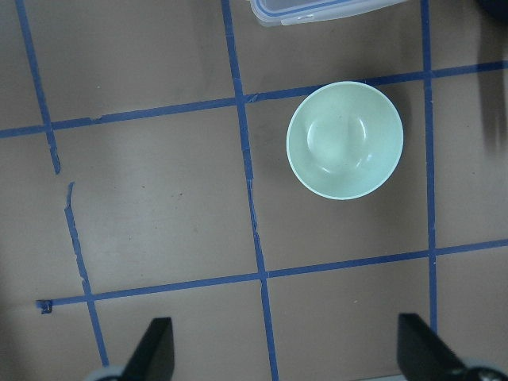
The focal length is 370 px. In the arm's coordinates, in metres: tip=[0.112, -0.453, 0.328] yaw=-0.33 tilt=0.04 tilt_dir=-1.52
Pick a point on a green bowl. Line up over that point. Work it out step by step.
Green bowl: at (344, 140)
Where the gripper would land: (261, 196)
Gap right in the picture ~ 0.110 m
Gap up in the picture ~ 0.070 m
Picture right, in the arm's axes = (cos(yaw), sin(yaw)) = (cos(-0.33), sin(-0.33)) = (0.946, -0.324)
Picture up, in the arm's axes = (-sin(yaw), cos(yaw)) = (0.324, 0.946)
Move = gap right * picture right + gap up * picture up = 0.110 * (0.946, -0.324) + 0.070 * (0.324, 0.946) = (0.127, 0.031) m
Target = tip + move = (0.112, -0.453) + (0.127, 0.031) = (0.239, -0.422) m
Length of the move = sqrt(0.127**2 + 0.031**2) = 0.131 m
Lined up before moving (within 0.02 m)? 0.131 >= 0.02, so no
